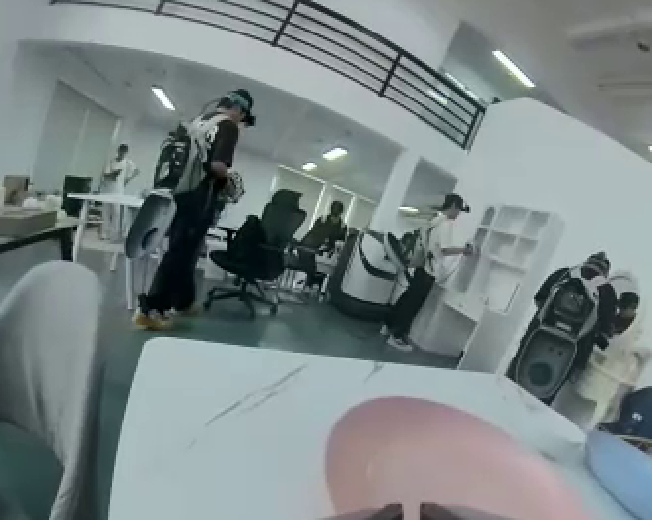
The range from the camera to the hall at (197, 195) is 1.94 m.
Pixel (190, 501) has a depth from the camera of 0.15 m.
distance from pixel (229, 245) to the hall at (197, 195) is roughly 0.78 m
Of pixel (229, 245) and pixel (603, 367), nearest the camera position is pixel (603, 367).
Relative to pixel (603, 442), pixel (229, 270) is further back by 2.27 m.
